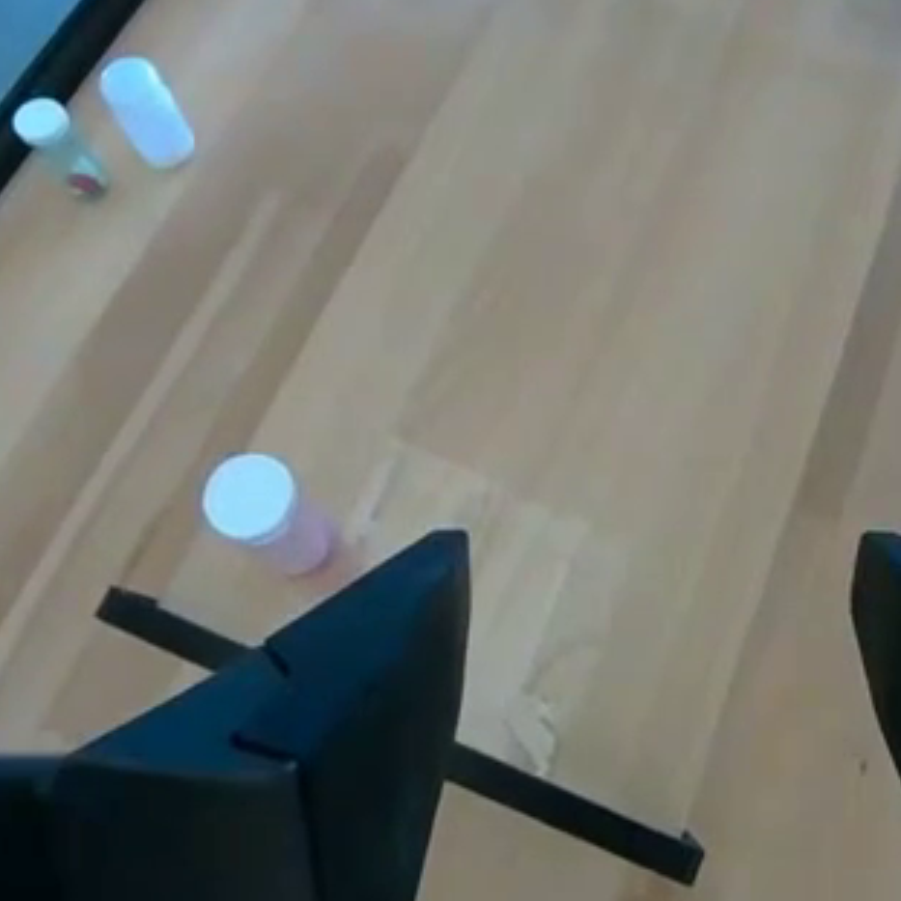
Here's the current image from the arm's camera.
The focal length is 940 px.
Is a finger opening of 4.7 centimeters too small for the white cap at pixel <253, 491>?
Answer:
No.
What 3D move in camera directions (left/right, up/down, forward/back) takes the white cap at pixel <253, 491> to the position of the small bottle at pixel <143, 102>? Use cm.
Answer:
14.5 left / 20.0 up / 24.2 forward
